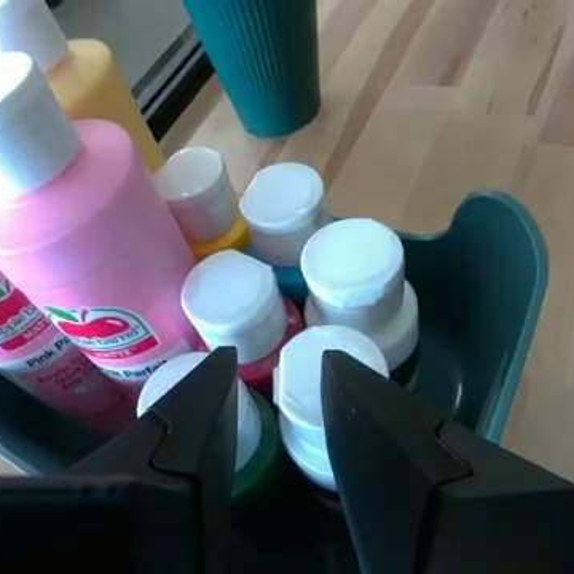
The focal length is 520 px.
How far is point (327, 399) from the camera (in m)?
0.098
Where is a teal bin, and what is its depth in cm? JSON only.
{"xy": [477, 263], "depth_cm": 17.9}
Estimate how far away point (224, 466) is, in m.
0.083
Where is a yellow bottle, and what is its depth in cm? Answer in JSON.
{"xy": [193, 182], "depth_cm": 17.4}
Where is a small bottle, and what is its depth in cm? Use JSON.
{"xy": [69, 222], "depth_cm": 12.1}
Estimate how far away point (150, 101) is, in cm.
37.4
